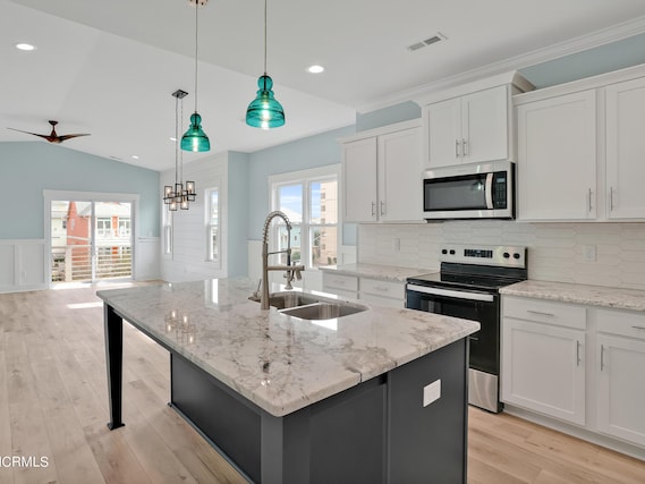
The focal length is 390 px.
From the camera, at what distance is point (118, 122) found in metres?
6.09

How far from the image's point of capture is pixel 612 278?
107 inches

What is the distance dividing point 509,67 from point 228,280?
2.80 m

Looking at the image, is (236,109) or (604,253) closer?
(604,253)

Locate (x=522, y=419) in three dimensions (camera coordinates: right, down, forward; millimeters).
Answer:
(1379, 1234, 2723)

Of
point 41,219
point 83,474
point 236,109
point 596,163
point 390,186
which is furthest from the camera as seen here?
point 41,219

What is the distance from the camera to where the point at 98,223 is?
886 centimetres

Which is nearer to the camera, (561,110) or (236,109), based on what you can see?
(561,110)

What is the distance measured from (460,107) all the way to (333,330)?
7.60 feet

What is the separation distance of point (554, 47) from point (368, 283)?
231 centimetres

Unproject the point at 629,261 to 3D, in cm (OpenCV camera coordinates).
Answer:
(205, 13, 265)

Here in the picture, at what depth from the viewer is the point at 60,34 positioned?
352 centimetres

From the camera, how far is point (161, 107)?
525cm

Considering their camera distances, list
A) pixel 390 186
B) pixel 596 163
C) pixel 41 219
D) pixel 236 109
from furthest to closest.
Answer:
pixel 41 219 > pixel 236 109 > pixel 390 186 > pixel 596 163

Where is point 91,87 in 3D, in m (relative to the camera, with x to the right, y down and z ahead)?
(-2.91, -1.94, 4.75)

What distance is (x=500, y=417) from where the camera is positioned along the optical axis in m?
2.75

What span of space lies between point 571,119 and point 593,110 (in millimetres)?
122

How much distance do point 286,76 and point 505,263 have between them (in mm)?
2440

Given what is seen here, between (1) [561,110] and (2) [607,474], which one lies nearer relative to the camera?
(2) [607,474]

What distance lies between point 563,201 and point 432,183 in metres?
0.97

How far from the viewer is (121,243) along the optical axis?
30.4ft

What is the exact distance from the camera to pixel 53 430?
8.25 feet

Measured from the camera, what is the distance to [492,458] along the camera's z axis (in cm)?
229
